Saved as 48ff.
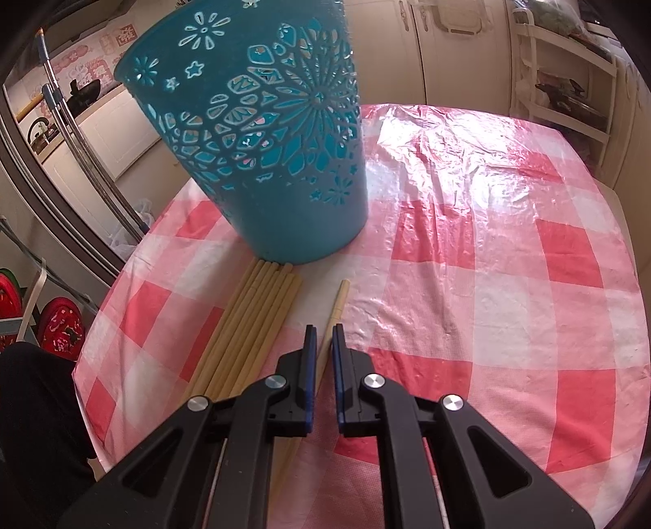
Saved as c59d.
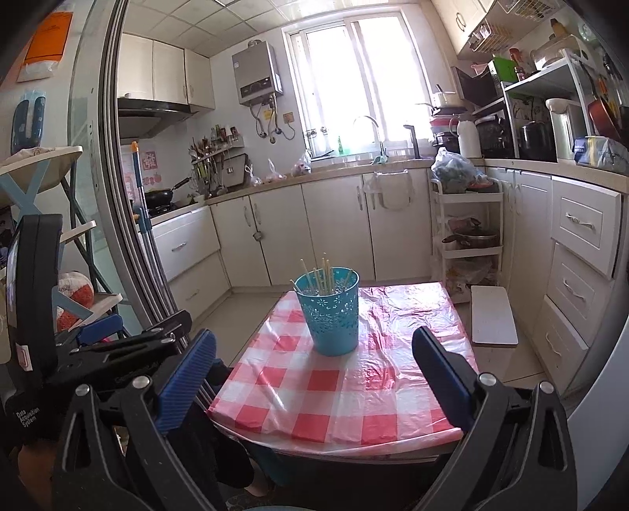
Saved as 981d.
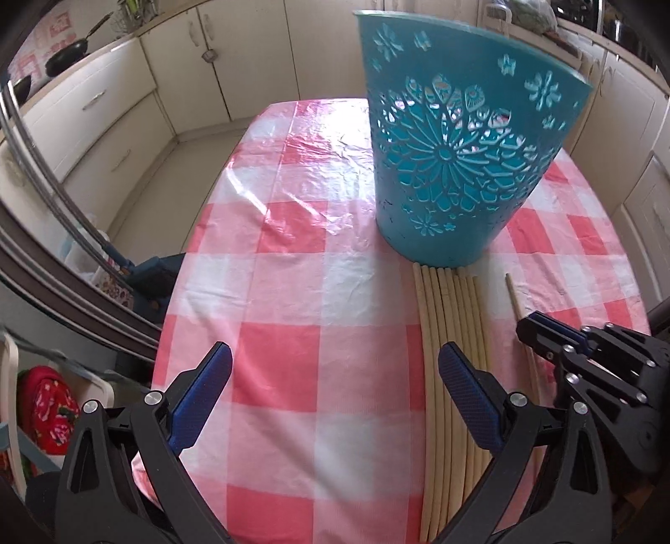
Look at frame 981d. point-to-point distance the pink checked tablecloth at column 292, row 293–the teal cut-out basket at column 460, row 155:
13.6 centimeters
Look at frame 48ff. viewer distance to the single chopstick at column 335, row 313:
13.8 centimeters
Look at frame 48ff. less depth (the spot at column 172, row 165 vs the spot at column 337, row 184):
the spot at column 337, row 184
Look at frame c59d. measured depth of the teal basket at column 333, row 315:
44.4 centimeters
